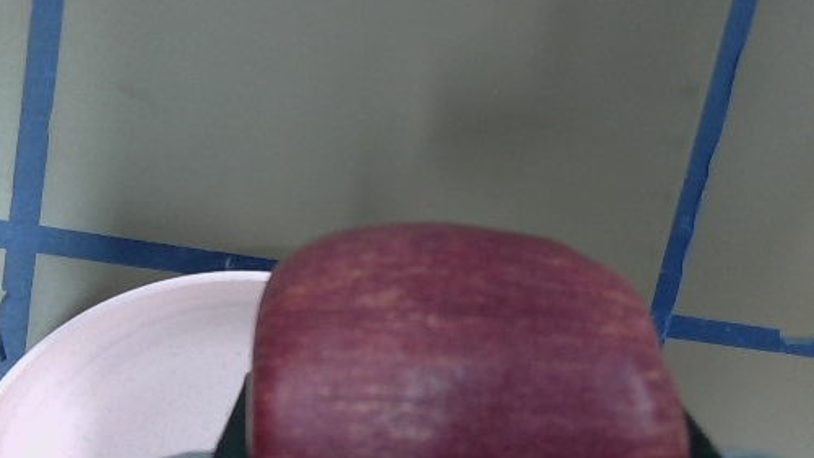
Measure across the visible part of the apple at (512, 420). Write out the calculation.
Physical size ≈ 6.8 cm
Edge pixels: (249, 420), (683, 420)
Size in the image = 683 - 249 = 434 px
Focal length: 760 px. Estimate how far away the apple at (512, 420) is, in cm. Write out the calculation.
Distance from the camera = focal length · physical size / size in the image = 760 · 6.8 / 434 = 11.9 cm
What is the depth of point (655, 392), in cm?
12.1
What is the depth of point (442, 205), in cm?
28.1
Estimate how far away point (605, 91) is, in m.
0.281
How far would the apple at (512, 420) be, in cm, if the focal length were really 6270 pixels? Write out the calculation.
Distance from the camera = focal length · physical size / size in the image = 6270 · 6.8 / 434 = 98.2 cm
